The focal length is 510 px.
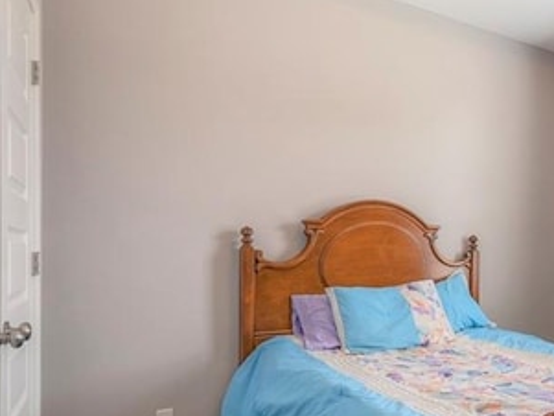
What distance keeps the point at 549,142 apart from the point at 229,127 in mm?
2378

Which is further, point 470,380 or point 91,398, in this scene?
point 91,398

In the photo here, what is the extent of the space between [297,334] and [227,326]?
0.36 metres

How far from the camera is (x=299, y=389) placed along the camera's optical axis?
6.53 feet

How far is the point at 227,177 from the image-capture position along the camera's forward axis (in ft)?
9.24

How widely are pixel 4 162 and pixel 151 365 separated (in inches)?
49.9

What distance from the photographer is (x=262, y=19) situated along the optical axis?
2.95 m

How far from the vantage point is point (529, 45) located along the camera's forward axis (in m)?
3.58

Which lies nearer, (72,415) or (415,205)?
(72,415)

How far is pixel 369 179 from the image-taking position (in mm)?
3105

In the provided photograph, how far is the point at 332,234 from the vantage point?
2.91m

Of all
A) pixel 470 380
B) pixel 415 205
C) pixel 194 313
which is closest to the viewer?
pixel 470 380

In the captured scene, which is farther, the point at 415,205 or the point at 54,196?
the point at 415,205

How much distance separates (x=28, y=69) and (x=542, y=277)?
3.25 m

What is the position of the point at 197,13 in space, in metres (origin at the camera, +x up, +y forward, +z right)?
(0.96, 2.85, -0.36)

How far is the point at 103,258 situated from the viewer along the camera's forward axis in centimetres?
260

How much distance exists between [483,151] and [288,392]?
224 centimetres

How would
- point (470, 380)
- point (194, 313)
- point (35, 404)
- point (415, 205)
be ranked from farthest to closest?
point (415, 205) > point (194, 313) > point (35, 404) > point (470, 380)

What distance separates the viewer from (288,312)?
2.78 meters

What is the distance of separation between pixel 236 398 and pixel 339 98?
1743 millimetres

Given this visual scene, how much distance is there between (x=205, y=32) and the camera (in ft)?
9.35

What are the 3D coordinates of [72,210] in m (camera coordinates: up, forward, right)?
(-0.03, 2.57, -0.87)

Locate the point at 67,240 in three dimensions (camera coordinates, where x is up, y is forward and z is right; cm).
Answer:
(-16, 255, -89)
